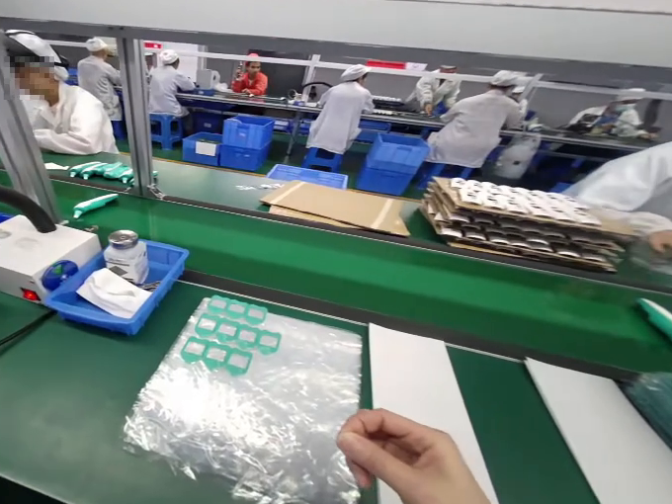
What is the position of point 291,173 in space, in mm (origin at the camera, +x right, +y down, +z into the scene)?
(-249, -598, 1776)

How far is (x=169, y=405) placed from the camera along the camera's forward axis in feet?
1.001

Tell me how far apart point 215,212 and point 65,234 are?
1.440 ft

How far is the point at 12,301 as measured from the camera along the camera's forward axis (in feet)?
1.156

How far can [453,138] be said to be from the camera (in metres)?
3.180

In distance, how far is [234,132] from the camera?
2.695 m

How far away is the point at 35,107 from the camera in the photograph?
87.0 cm

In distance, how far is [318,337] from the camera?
45.6 centimetres

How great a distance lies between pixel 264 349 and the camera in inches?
16.00

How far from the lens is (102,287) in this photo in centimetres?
38.3

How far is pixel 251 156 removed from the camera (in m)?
3.001

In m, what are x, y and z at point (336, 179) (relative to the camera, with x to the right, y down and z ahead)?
(-0.003, -0.533, 1.801)

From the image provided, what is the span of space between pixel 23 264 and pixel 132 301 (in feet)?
0.542

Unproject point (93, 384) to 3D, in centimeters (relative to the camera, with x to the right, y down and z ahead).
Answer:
(-28.1, 21.7, 30.4)
